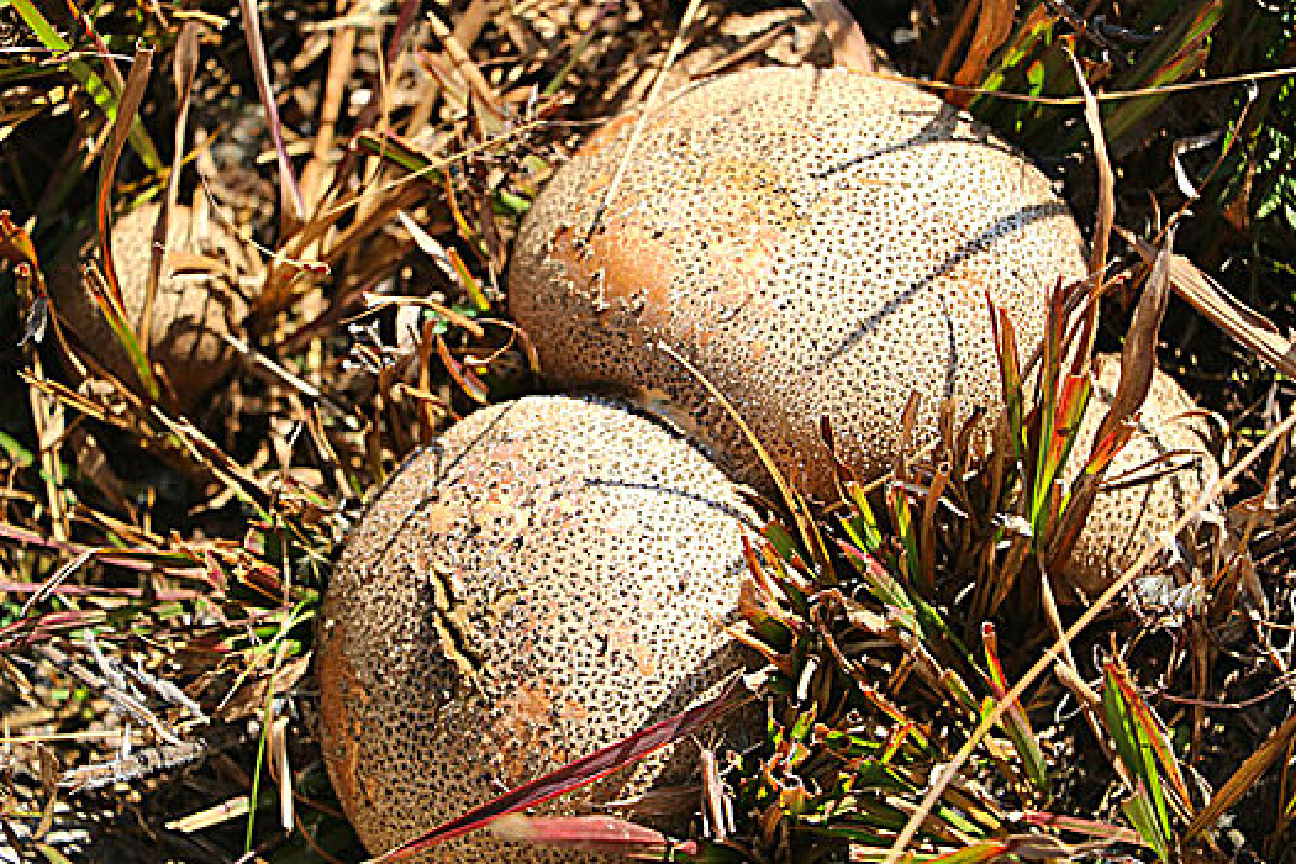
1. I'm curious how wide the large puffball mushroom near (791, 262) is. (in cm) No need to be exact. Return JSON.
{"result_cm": 7}
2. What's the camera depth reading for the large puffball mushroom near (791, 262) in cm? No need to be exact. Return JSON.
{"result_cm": 24}
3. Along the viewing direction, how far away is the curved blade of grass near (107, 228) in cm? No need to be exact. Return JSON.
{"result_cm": 26}
